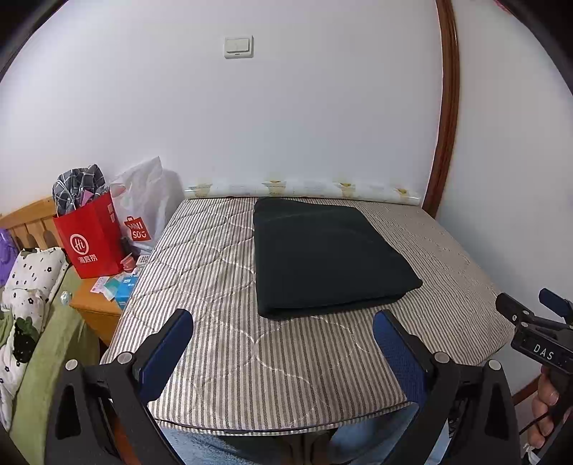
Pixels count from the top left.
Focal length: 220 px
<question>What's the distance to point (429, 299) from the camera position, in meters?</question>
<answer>It's about 0.365 meters away.</answer>
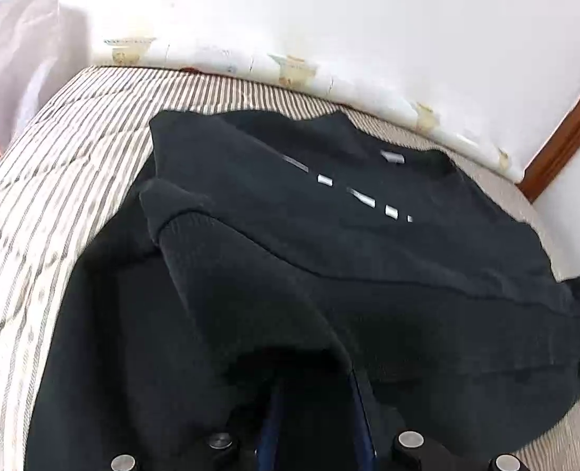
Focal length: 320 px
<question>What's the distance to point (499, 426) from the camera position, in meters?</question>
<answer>It's about 0.159 meters away.</answer>
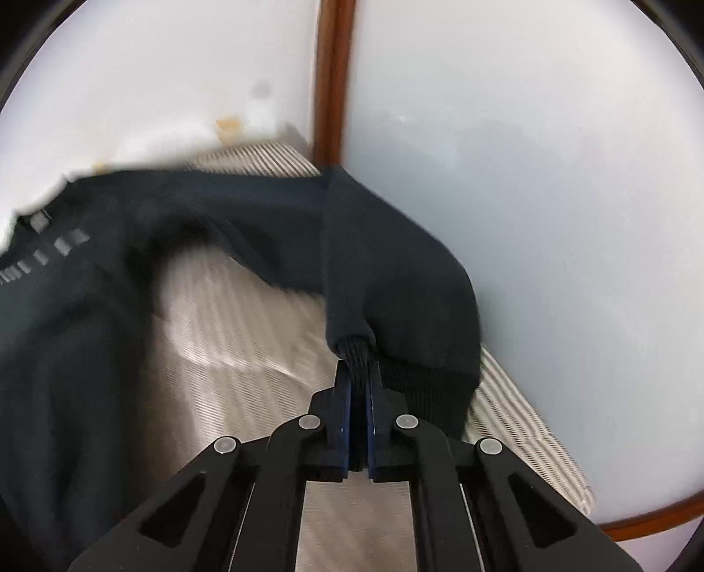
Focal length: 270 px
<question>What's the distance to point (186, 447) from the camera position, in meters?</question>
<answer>It's about 0.110 meters away.</answer>
